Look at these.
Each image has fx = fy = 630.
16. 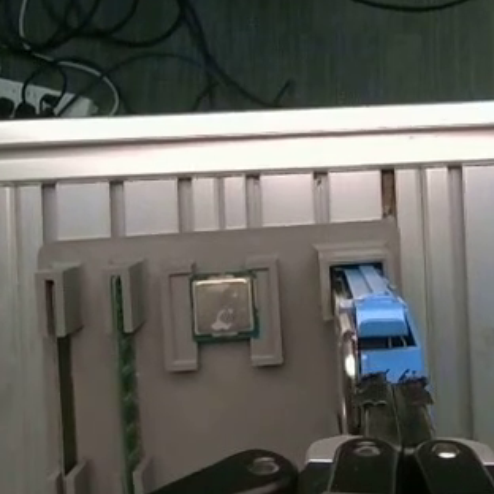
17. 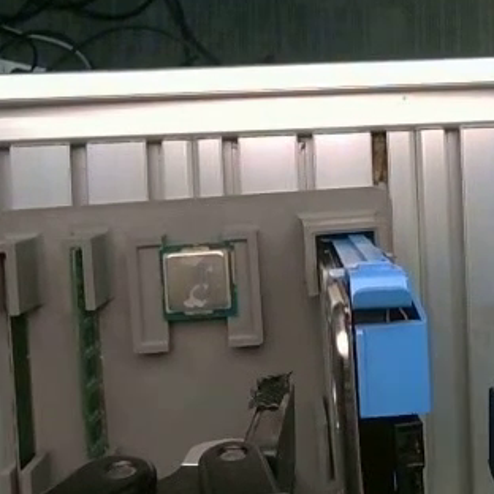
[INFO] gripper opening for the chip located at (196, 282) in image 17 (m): 0.034
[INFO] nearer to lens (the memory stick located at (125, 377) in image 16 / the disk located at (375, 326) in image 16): disk
